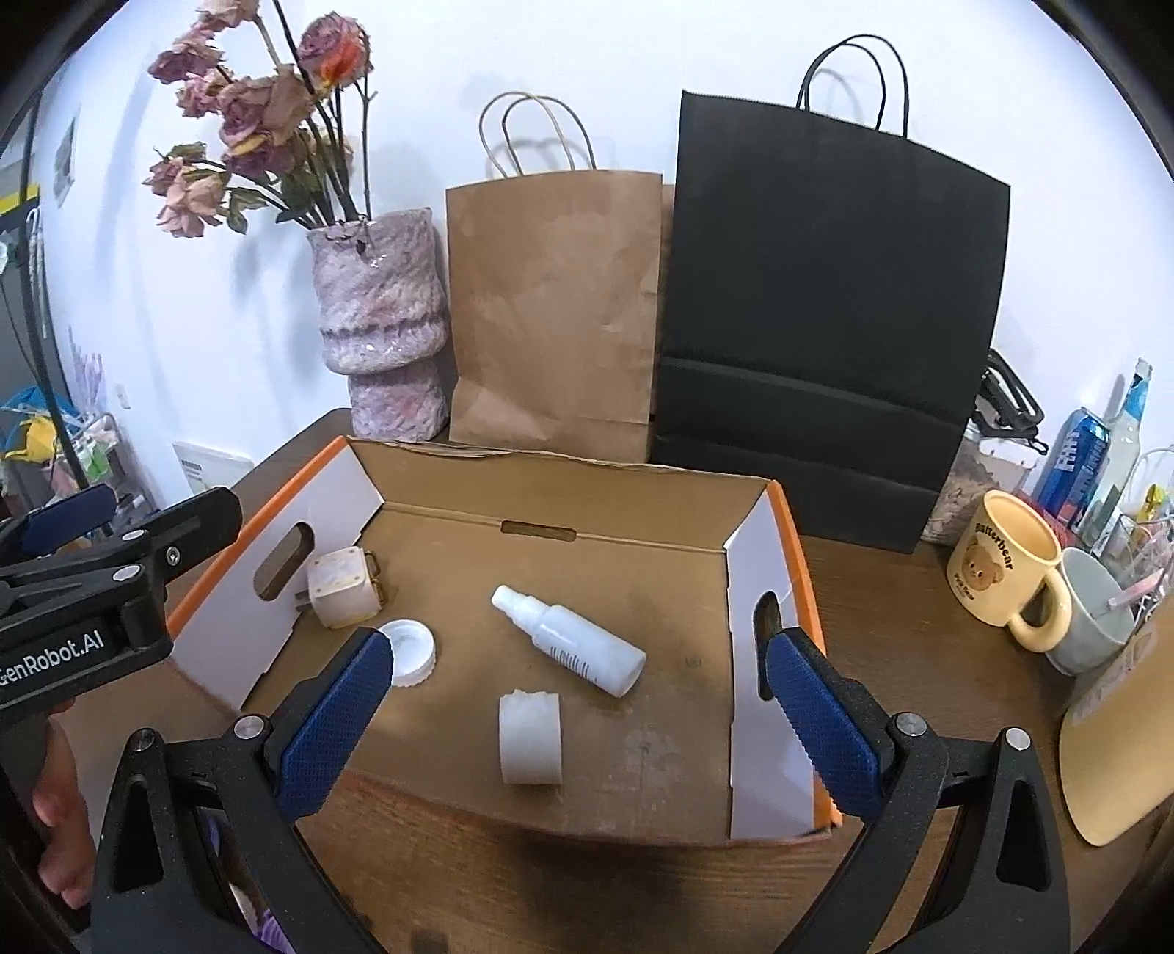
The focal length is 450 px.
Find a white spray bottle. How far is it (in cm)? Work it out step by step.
Position in the image: (573, 640)
Edges: (552, 659), (578, 614)
Size in the image = sqrt((578 - 552)^2 + (659 - 614)^2) = 52 px
Physical size ≈ 2.8 cm
Depth = focal length * physical size / size in the image = 450 * 2.8 / 52 = 24.2 cm
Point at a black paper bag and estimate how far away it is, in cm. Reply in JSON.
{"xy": [821, 322], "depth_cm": 25.9}
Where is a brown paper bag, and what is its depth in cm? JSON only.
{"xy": [549, 308], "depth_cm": 35.4}
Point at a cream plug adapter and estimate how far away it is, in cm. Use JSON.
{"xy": [338, 589], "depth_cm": 24.5}
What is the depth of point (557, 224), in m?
0.318
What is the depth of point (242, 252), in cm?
45.8
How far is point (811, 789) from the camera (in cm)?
12.9
